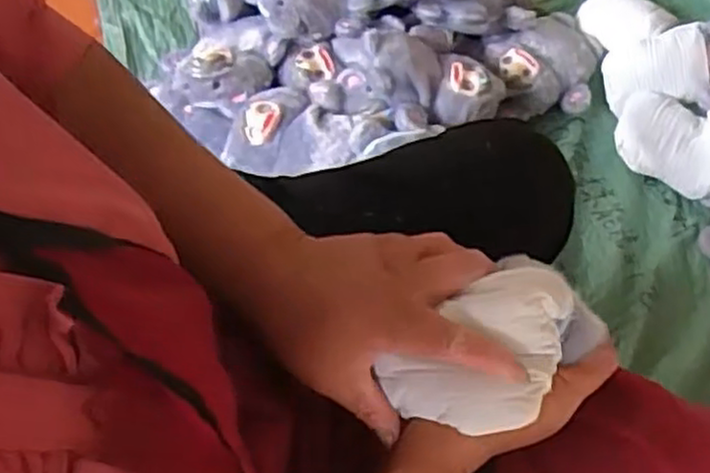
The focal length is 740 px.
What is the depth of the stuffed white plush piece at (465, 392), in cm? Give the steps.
Edge pixels: (400, 419), (566, 280)
Real size ≈ 12.0 cm
Size in pixels = sqrt((566 - 400)^2 + (419 - 280)^2) = 217 px
Depth = focal length * real size / size in pixels = 740 * 12.0 / 217 = 40.9 cm
